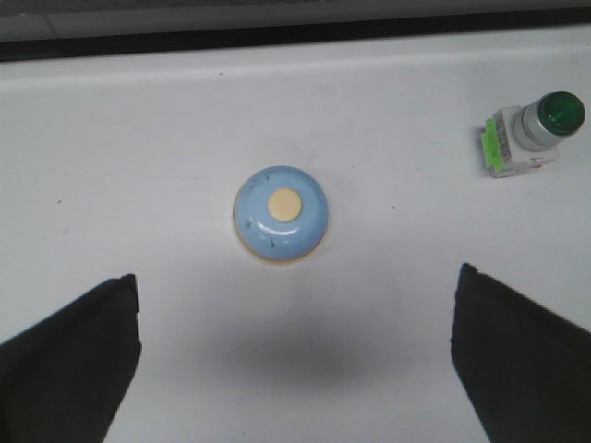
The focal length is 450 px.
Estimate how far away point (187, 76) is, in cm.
32.3
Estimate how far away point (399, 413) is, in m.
0.285
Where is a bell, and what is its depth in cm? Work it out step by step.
Pixel: (281, 213)
Edges: (281, 166), (281, 262)
Span in the image = 262 - 166 = 96 px
True span ≈ 6.0 cm
Distance from the camera = focal length * true span / span in the image = 450 * 6.0 / 96 = 28.1 cm
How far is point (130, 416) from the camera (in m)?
0.270
